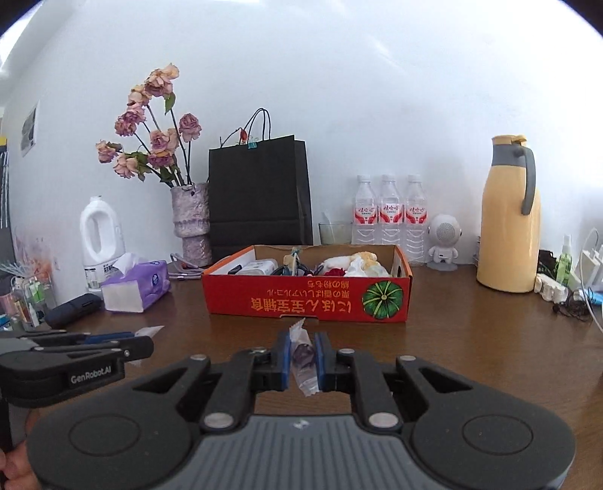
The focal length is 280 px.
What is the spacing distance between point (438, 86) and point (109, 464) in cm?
84.1

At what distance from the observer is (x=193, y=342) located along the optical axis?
1.209 feet

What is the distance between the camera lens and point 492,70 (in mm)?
486

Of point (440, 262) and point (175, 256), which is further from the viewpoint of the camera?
point (175, 256)

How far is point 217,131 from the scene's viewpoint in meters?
0.754

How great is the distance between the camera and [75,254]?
44.69 inches

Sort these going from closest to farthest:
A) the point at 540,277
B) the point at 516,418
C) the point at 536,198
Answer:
the point at 516,418, the point at 536,198, the point at 540,277

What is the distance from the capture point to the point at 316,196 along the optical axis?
0.734 m

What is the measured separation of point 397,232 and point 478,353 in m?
0.415

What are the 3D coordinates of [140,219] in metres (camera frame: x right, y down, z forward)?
(-0.608, -0.198, 0.922)

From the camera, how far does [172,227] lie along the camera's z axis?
886 millimetres

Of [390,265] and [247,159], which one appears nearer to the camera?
[390,265]

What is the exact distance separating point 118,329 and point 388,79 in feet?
2.754

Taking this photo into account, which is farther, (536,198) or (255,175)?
(255,175)

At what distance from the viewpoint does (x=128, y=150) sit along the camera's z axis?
830 millimetres

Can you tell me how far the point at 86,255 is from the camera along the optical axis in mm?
501

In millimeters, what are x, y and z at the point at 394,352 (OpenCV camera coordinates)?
(112, 98, 318)

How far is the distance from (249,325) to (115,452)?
0.383 m

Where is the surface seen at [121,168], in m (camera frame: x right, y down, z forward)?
(-0.485, -0.278, 0.604)

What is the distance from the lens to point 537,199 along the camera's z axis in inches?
15.20

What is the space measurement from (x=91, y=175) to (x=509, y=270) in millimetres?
1523

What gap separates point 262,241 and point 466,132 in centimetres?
61.2

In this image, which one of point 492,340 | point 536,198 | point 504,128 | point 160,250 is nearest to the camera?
point 492,340
